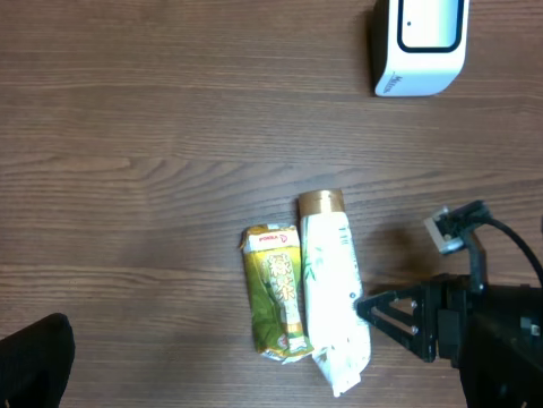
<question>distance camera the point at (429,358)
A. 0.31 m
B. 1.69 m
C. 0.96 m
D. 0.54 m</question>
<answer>A</answer>
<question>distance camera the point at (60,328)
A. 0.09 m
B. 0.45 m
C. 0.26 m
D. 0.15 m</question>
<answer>A</answer>
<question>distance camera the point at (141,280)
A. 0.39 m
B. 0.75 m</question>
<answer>A</answer>
